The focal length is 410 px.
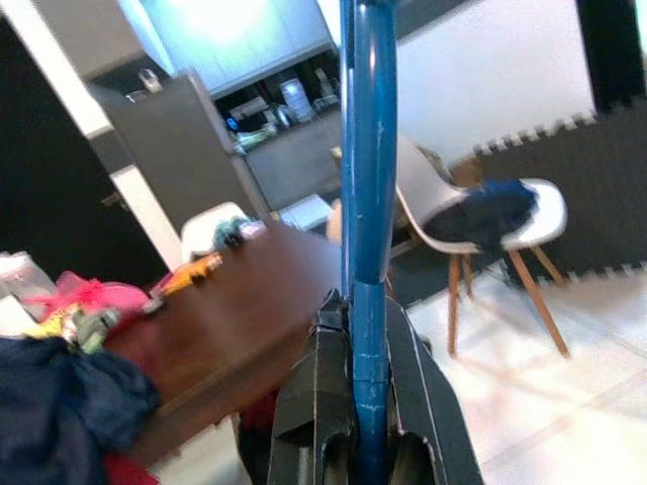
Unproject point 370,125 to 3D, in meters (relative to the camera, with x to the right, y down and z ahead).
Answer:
(0.007, -0.018, 0.066)

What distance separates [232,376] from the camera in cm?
54.8

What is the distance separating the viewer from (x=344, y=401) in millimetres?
71

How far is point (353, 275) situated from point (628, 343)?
4.399 feet

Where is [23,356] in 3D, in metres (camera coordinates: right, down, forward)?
(-0.341, 0.131, 0.457)

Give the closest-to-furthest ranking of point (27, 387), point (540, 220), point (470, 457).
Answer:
point (470, 457) → point (27, 387) → point (540, 220)

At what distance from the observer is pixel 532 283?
1.163 metres

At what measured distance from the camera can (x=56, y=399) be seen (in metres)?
0.444

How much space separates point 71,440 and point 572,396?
42.99 inches

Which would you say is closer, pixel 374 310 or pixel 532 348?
pixel 374 310

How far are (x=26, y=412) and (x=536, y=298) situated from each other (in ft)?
3.813

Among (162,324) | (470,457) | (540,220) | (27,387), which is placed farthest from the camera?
(540,220)

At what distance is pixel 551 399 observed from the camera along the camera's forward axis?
1057mm

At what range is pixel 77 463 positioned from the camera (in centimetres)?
42.6

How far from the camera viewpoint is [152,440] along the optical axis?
0.508 meters

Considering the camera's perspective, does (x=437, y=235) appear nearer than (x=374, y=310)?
No

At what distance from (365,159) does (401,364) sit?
3.9 cm

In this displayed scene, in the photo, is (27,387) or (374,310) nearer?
(374,310)

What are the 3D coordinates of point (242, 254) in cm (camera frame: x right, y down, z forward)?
(-21.0, 3.6, 99.9)

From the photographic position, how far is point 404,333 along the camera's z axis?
0.086 metres

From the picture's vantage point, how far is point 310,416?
68mm

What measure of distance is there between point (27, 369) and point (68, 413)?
0.067 metres
